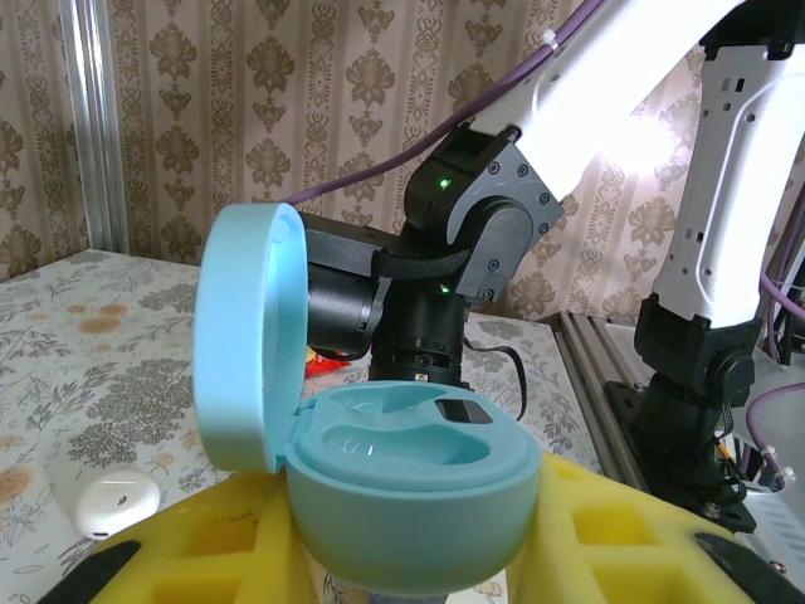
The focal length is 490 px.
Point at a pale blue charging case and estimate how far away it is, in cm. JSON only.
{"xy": [411, 502], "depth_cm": 5.8}
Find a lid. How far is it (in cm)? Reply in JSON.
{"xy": [249, 332], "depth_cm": 5.5}
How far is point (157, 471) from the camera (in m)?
0.36
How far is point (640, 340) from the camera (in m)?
0.43
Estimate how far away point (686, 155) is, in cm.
65.6
